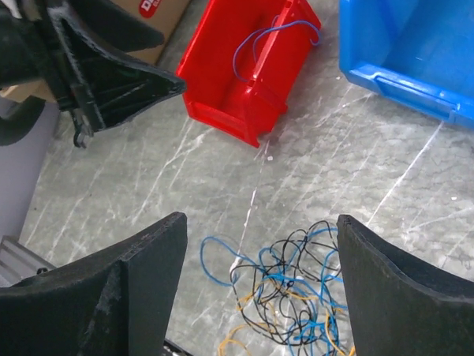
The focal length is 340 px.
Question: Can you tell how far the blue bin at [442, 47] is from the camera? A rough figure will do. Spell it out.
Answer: Three hundred thirty-eight millimetres.

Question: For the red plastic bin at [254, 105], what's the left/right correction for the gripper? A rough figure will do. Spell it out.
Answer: Left sixteen millimetres.

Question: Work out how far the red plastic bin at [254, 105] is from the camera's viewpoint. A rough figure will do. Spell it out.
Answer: Three hundred sixty-six millimetres.

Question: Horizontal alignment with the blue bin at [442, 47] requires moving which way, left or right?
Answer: Right.

